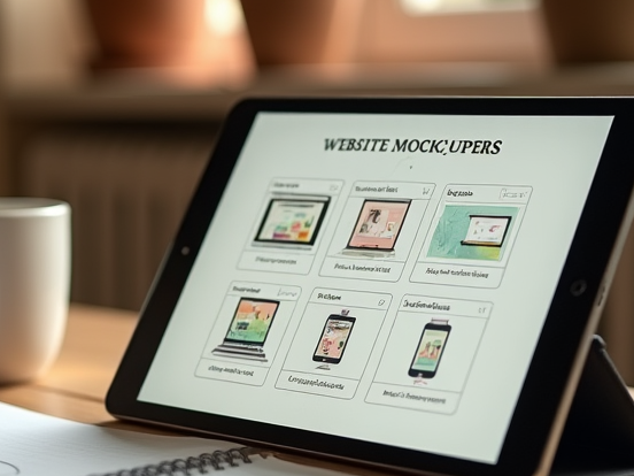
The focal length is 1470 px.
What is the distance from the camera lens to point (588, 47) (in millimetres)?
1726

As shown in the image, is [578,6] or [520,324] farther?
[578,6]

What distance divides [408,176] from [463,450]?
18cm

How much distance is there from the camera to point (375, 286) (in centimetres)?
79

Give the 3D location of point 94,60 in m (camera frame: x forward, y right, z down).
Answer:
(2.18, -0.33, -0.26)

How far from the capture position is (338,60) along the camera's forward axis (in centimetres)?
208

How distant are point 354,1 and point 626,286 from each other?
0.62 m

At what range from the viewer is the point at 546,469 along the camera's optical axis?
670mm

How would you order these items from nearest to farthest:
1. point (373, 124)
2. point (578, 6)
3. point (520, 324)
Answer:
1. point (520, 324)
2. point (373, 124)
3. point (578, 6)

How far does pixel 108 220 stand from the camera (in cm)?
214

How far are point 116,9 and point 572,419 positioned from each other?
147 centimetres

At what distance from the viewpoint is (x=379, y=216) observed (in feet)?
2.66

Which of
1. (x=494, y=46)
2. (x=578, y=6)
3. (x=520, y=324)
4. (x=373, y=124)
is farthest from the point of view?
(x=494, y=46)

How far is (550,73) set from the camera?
1727 millimetres

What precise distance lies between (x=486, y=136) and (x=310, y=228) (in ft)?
0.39

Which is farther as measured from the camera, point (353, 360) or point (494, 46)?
point (494, 46)

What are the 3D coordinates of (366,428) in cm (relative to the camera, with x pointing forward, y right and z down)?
(73, 2, 9)

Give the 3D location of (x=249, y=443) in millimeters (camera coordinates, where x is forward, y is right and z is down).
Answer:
(764, -35, 107)

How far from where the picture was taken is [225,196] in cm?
89

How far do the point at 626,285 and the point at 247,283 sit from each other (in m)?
0.90

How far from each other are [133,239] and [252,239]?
1.27 meters

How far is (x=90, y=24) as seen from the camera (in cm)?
216

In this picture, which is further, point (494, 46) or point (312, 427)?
point (494, 46)
